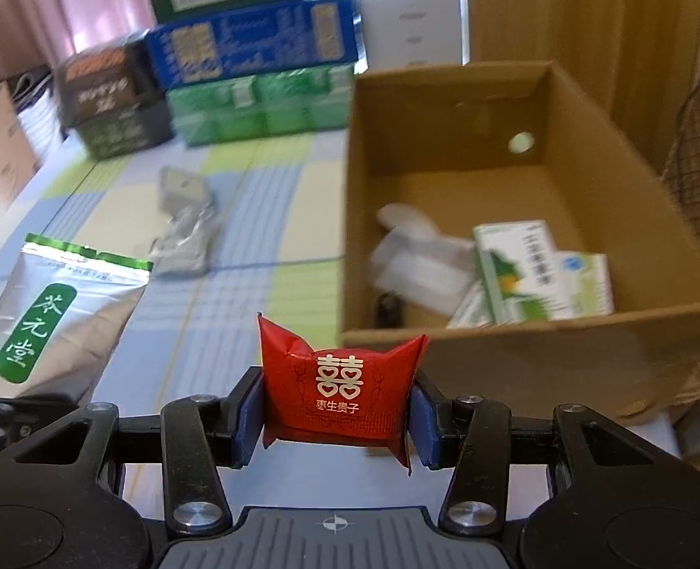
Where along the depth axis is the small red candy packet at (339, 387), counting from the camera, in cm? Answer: Close to 12.3 cm.
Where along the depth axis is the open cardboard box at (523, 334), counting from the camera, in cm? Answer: Close to 20.1 cm.
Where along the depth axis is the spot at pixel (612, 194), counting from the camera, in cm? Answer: Close to 32.8 cm.
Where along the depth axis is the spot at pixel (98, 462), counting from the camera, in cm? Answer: Close to 6.5 cm.
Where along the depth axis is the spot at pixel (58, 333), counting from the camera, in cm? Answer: Close to 19.0 cm.
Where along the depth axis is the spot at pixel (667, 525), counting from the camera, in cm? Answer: Close to 4.8 cm.
